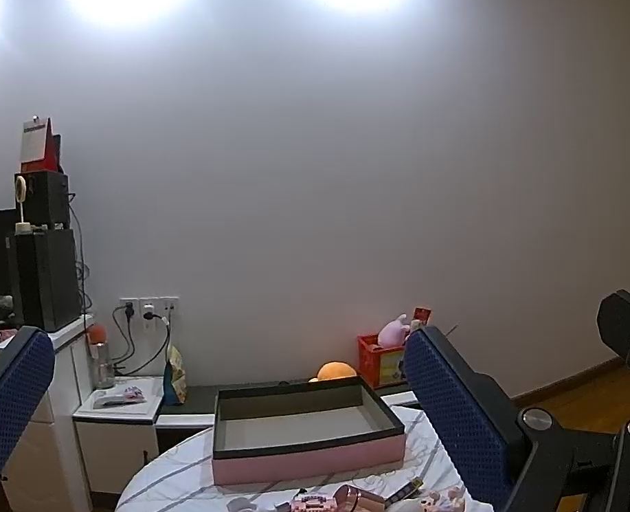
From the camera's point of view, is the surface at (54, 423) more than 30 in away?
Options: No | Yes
Yes
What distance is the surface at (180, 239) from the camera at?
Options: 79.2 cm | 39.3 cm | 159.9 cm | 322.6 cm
159.9 cm
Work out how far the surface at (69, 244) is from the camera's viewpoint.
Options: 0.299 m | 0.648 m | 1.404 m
1.404 m
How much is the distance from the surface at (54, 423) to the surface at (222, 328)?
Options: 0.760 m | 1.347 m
0.760 m
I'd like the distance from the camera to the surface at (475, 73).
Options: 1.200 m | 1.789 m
1.789 m
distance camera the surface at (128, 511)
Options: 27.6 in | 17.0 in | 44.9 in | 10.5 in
17.0 in
